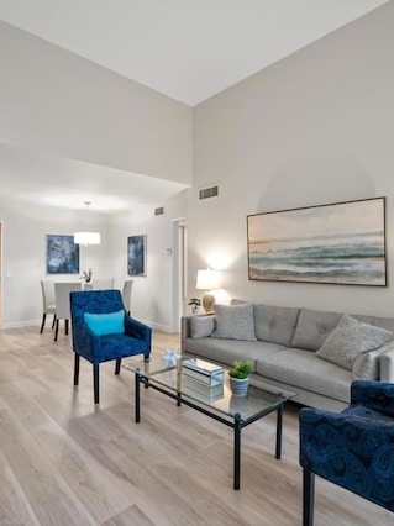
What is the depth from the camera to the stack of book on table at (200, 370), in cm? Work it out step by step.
Opposite edges: (182, 364), (223, 379)
Real span across the view: about 32.6 cm
Span in pixels = sqrt((223 - 182)^2 + (379 - 364)^2) = 44 px
Focal length: about 330 px
Distance = focal length * real span / span in pixels = 330 * 32.6 / 44 = 244.5 cm
